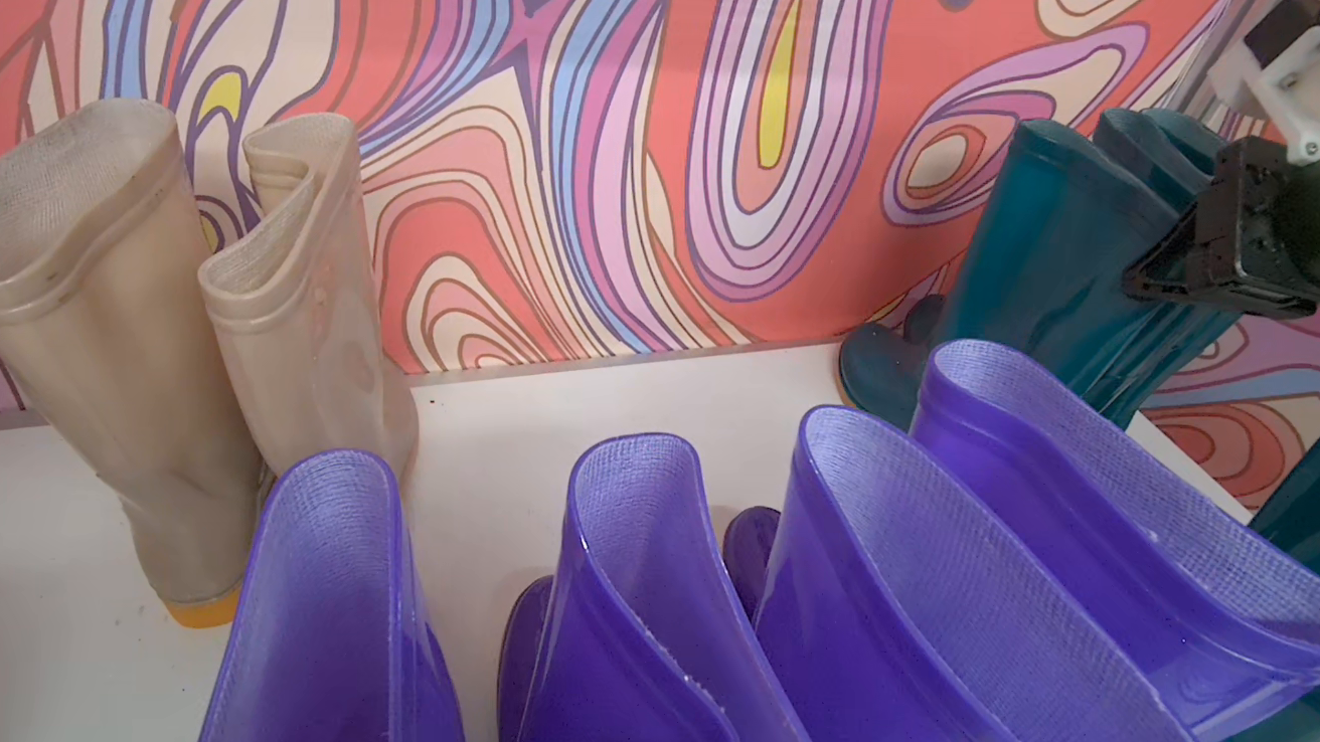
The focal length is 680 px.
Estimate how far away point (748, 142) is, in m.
0.614
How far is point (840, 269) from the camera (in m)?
0.737
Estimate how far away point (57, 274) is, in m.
0.264
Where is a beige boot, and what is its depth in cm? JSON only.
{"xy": [67, 241], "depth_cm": 26.9}
